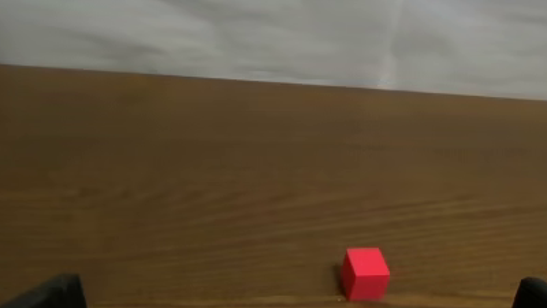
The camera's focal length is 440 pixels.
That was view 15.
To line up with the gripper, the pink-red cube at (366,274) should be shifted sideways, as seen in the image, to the left.
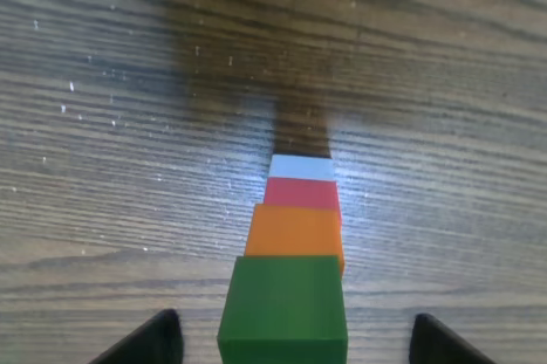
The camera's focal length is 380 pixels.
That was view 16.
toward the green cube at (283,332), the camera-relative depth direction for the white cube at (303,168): closer
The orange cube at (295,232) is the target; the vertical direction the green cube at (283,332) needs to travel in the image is up.
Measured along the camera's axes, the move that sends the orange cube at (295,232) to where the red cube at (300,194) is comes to 0.1 inches right, 0.5 inches up and 0.9 inches forward.
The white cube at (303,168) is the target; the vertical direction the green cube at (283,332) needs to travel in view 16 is up.
